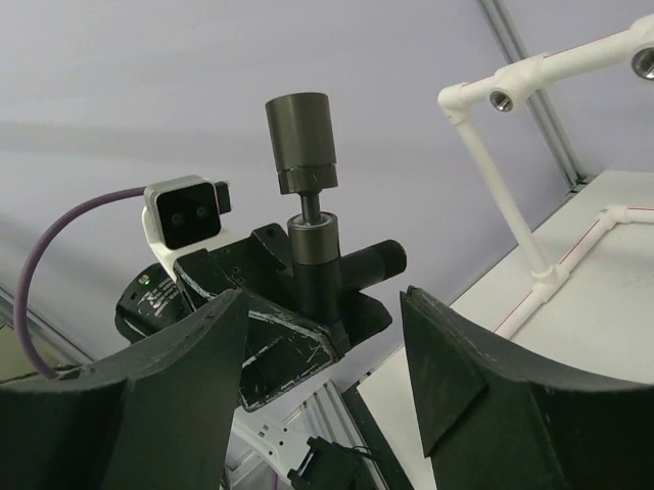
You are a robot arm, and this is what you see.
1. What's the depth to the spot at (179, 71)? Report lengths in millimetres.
Its depth is about 652 mm.
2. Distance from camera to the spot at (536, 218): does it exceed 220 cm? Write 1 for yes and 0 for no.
0
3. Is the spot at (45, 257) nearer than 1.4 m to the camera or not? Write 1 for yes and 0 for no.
1
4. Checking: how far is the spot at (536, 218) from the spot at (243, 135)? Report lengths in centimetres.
About 67 cm apart.
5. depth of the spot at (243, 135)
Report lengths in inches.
Approximately 28 in.
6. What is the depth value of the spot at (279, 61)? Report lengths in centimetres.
Its depth is about 69 cm.
